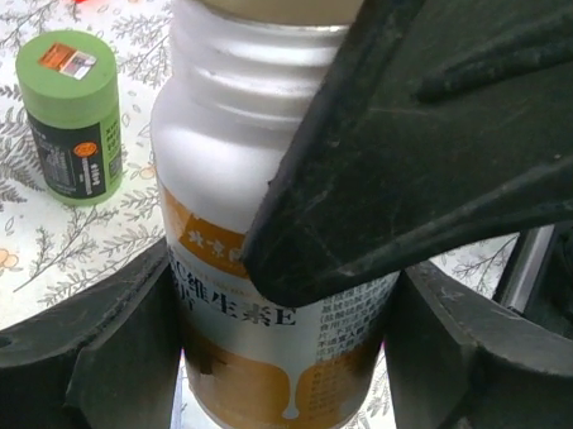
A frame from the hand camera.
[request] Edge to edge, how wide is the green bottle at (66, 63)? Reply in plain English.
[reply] The real width of the green bottle at (66, 63) is roughly 4.5 cm.
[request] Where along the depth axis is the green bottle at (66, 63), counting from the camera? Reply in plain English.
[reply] The depth of the green bottle at (66, 63) is 28.0 cm.
